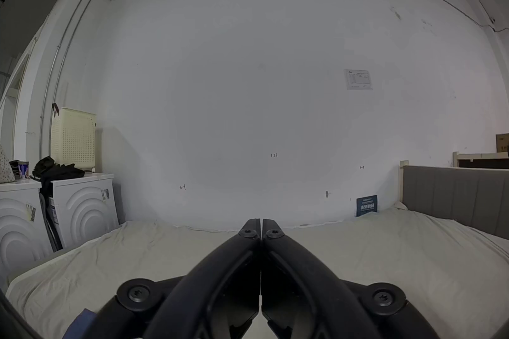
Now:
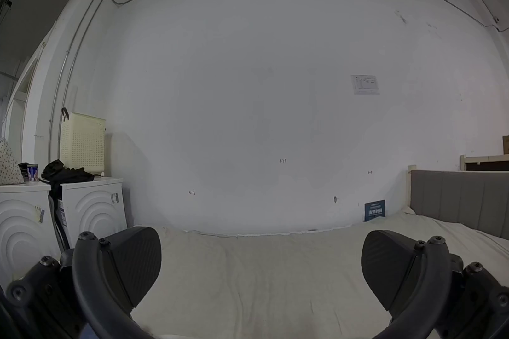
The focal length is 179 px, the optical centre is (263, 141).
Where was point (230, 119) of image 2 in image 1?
[221, 113]
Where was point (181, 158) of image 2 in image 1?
[171, 153]
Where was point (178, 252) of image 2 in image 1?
[168, 248]
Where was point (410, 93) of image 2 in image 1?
[403, 89]
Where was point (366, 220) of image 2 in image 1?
[358, 215]
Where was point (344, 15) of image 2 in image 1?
[338, 10]
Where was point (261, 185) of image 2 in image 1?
[252, 179]
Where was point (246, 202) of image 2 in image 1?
[237, 197]
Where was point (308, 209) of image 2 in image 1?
[299, 204]
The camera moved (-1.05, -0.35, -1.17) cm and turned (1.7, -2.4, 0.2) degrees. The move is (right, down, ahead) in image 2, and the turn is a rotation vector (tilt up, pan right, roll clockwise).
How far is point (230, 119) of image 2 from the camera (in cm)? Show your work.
In image 1: (221, 113)
Lens distortion: small
Corrected for the turn = (221, 113) rotated by (-1.7, 2.4, -0.2) degrees = (229, 119)
Disparity in x = 229 - 230 = -1 px, too small to triangulate
Estimated depth ≈ 120.1 cm
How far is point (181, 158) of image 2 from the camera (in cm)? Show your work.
In image 1: (171, 153)
Lens distortion: too large to triangulate
Estimated depth ≈ 120.0 cm
